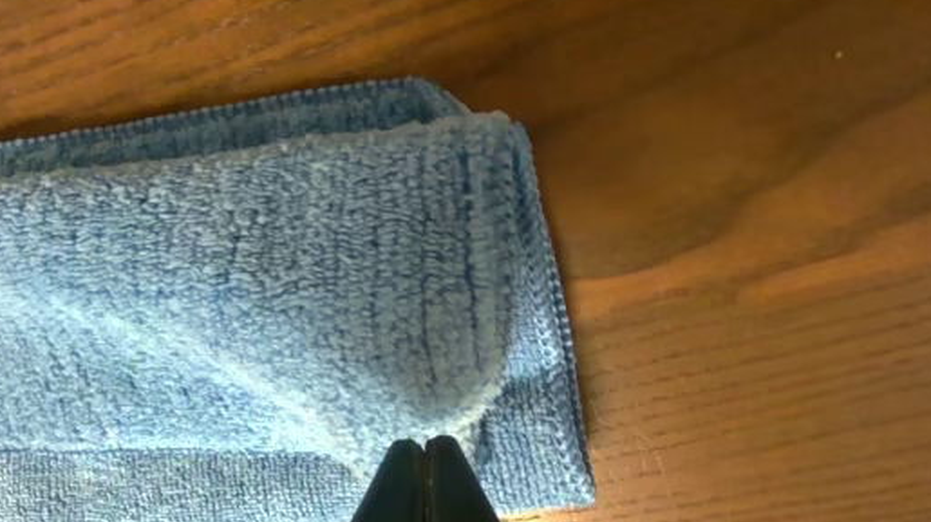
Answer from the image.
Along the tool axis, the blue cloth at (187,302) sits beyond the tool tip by four centimetres.
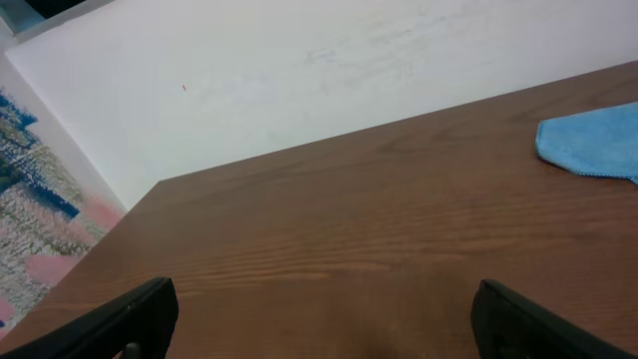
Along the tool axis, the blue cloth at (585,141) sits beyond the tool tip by twenty-eight centimetres.
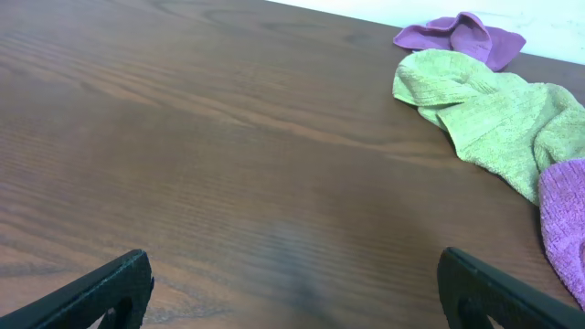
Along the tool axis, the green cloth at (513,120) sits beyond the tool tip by twenty-three centimetres.
